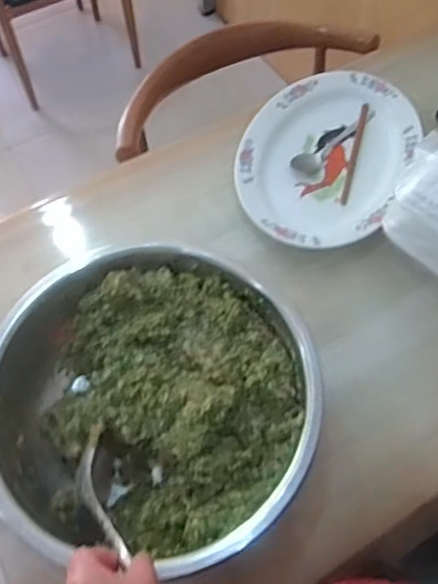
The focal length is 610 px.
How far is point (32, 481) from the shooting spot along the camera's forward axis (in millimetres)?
676

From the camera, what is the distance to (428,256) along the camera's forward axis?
0.789 m

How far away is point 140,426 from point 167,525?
0.098 metres

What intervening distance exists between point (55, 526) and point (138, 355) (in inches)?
7.52

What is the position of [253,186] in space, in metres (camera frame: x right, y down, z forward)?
(0.053, -0.171, 0.946)

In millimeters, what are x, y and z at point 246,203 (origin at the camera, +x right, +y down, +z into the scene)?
(42, -145, 960)

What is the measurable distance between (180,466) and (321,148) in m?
0.540

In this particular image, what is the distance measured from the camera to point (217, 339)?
68.7 cm

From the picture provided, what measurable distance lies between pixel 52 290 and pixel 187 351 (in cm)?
17.6

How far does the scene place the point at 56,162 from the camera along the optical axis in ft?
6.646

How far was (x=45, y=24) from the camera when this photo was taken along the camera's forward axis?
2.481m

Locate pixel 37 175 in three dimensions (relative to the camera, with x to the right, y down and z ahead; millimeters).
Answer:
(-621, -405, 2036)

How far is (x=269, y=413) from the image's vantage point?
2.127 ft

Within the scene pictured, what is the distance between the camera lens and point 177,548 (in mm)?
609

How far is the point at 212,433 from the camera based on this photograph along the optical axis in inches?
25.67

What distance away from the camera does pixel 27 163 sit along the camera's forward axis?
6.661 ft

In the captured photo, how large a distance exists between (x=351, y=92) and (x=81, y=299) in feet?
1.835
